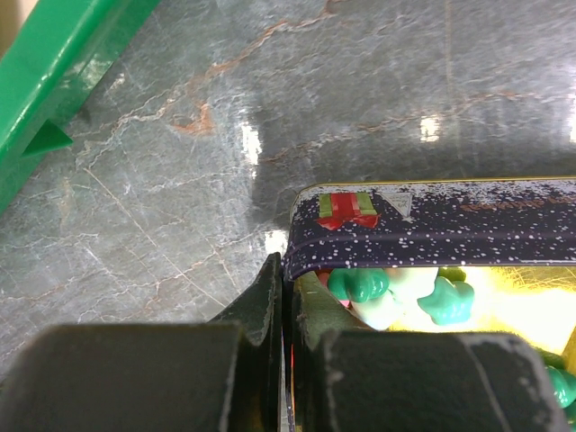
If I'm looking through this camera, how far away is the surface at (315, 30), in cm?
Approximately 13.5 cm.

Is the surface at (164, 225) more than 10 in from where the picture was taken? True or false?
false

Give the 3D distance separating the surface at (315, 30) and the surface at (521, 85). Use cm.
I'd say 8.5 cm.

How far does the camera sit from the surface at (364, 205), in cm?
Roughly 12.5 cm from the viewpoint.

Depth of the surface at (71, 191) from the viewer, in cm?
Somewhere near 16.4 cm.

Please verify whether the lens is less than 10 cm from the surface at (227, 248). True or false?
false

